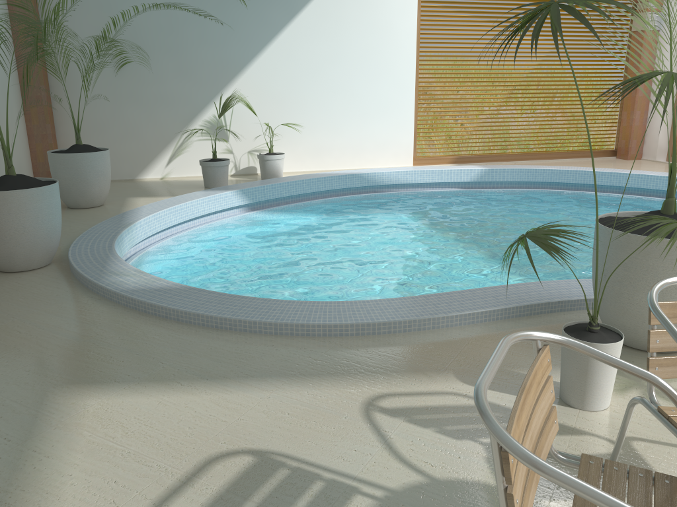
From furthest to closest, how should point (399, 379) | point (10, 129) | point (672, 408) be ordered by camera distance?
1. point (10, 129)
2. point (399, 379)
3. point (672, 408)

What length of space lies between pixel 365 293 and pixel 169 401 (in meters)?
2.32

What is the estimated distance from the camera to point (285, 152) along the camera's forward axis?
9.16 m

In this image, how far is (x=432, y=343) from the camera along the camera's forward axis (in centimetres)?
319

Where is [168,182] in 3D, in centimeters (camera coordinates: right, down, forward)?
(-245, -103, 848)

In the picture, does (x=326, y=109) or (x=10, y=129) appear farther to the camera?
(x=326, y=109)

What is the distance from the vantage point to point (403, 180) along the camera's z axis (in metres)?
8.98

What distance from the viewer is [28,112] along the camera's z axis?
7.79 meters

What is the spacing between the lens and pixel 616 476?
5.06 ft

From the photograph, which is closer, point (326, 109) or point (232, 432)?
point (232, 432)

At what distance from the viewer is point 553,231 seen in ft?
8.09

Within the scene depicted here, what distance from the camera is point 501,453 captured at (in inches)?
44.9

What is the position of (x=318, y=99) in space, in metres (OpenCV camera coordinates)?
(-0.31, -2.39, 9.08)

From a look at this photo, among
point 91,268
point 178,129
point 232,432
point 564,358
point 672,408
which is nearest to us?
point 672,408

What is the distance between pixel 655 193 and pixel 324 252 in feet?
18.0

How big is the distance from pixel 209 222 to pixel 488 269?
11.4ft

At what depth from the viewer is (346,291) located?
15.6 feet

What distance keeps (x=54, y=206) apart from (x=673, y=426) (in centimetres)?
425

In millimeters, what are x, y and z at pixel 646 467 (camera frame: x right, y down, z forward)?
(1134, 786, 2155)

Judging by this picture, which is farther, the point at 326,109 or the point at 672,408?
the point at 326,109

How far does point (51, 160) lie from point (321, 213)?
320 centimetres

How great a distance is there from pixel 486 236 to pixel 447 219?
895mm

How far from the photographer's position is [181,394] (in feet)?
8.80
